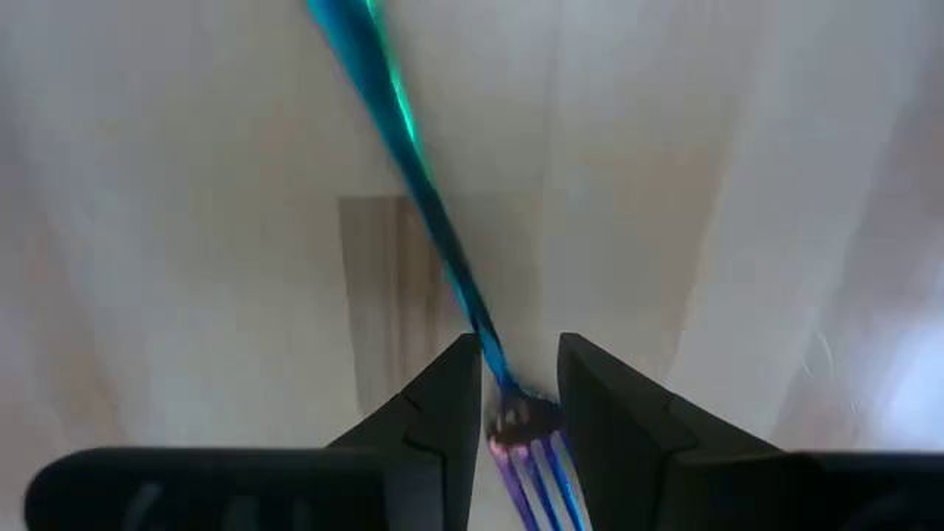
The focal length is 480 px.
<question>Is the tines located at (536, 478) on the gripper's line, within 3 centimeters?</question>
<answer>no</answer>
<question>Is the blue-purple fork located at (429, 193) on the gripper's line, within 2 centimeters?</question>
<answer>no</answer>
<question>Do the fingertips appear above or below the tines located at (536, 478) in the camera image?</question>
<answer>above</answer>
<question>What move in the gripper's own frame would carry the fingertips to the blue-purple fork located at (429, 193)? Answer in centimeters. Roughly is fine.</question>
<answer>left 2 centimeters, up 3 centimeters and forward 1 centimeter</answer>
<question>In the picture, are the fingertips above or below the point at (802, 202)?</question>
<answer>below</answer>
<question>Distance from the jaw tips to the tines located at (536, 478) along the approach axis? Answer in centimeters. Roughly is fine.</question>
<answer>~2 centimeters</answer>
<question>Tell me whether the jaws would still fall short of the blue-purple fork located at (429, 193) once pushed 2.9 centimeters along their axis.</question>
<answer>no</answer>
